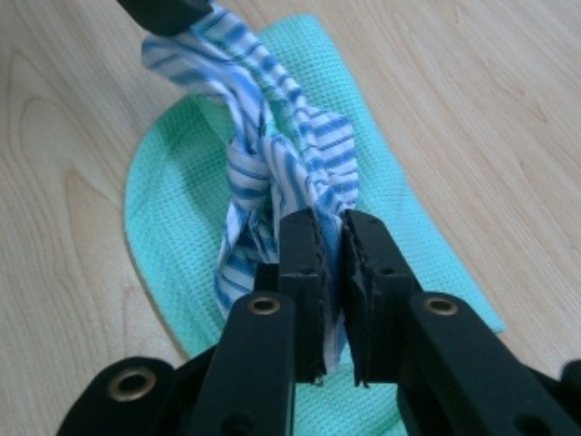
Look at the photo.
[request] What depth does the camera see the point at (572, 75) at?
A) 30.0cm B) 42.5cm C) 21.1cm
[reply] A
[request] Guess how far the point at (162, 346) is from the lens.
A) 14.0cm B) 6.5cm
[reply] A
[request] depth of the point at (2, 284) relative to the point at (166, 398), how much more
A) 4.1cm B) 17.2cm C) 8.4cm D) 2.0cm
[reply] C
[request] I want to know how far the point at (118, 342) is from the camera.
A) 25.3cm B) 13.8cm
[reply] B
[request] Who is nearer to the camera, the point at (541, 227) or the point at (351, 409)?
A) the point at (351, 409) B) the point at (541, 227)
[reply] A
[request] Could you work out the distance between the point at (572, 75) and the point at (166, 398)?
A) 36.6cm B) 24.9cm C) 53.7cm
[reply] A
